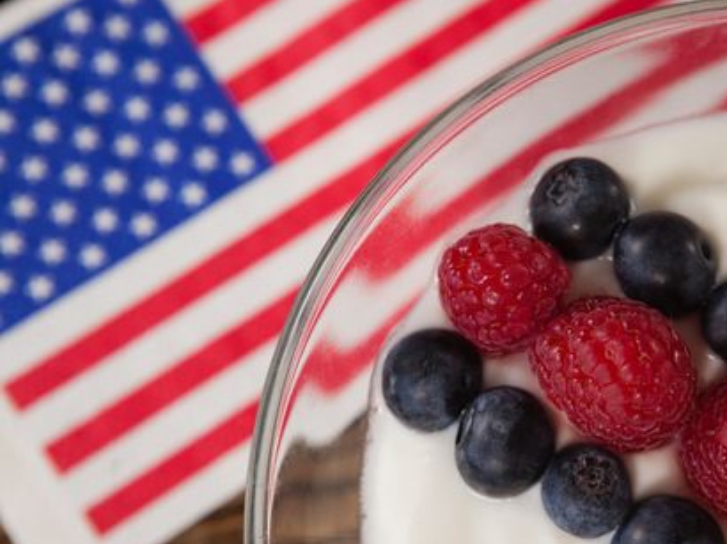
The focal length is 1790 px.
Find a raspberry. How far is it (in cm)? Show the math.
Position in the image: (616, 373)
Edge pixels: (550, 323), (683, 419)
Apparent size = sqrt((683 - 550)**2 + (419 - 323)**2) = 164 px
Real size ~ 2.0 cm
Distance from the camera = focal length * real size / apparent size = 1790 * 2.0 / 164 = 21.8 cm
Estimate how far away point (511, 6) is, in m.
0.282
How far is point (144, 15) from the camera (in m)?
0.282
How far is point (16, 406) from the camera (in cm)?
27.2
